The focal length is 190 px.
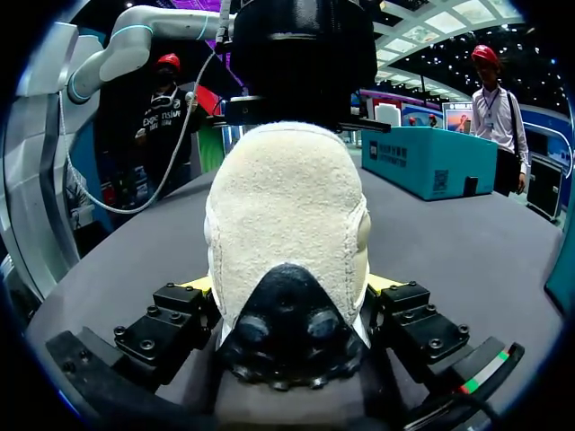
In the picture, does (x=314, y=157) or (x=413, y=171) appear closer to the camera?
(x=314, y=157)

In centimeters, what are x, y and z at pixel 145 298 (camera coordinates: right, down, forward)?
(-13.8, 8.7, 12.5)

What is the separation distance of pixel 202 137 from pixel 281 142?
17.393ft

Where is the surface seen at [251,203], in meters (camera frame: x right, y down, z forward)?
(-0.015, -0.001, 0.071)

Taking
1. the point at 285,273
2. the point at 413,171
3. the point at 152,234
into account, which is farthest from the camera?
the point at 413,171

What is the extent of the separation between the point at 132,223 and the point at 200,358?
354mm

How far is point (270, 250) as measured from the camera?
0.220 ft

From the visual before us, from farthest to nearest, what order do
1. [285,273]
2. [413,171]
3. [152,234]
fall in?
[413,171], [152,234], [285,273]

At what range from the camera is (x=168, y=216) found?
0.318 m

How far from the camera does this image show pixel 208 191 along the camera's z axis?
0.464 meters

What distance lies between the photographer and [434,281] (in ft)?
0.415

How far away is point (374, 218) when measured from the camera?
0.259 meters

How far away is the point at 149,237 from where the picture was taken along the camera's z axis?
0.239 m

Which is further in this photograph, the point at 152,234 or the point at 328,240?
the point at 152,234

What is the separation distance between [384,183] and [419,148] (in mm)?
142

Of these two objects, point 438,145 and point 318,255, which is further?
point 438,145

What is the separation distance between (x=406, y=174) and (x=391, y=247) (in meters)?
0.251

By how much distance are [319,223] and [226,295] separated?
46 mm

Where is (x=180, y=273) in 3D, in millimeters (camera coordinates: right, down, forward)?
(-117, 70, 166)

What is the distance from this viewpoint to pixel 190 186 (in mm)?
553

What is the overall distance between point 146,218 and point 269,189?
1.263 ft

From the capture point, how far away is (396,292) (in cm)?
7.2

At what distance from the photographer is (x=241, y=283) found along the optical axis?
0.065m
